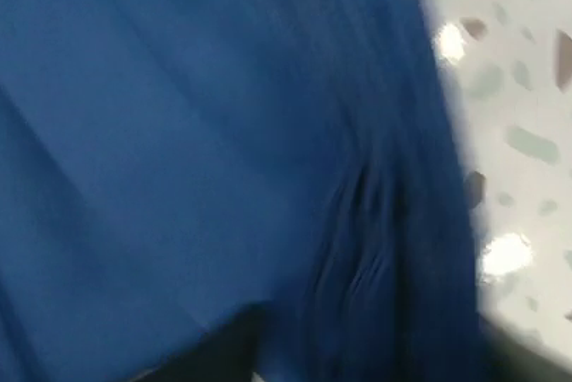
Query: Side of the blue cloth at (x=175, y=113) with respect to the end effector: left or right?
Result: left
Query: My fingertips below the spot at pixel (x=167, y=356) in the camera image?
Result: no
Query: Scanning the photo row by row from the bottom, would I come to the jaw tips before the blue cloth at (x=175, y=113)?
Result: yes
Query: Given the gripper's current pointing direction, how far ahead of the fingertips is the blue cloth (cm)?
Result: approximately 12.7 cm
